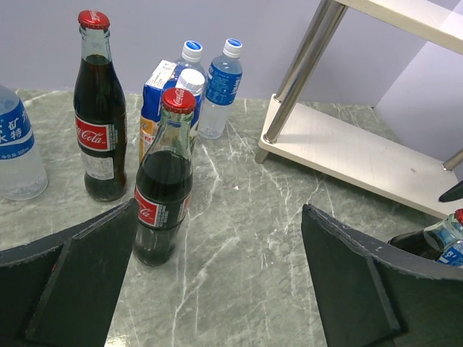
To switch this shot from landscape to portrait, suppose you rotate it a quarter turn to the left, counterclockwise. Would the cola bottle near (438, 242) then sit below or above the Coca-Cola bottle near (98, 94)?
Above
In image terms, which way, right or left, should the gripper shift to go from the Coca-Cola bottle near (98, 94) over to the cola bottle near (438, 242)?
Right
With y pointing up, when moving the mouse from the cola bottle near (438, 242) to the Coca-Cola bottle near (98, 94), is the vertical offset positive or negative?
Positive
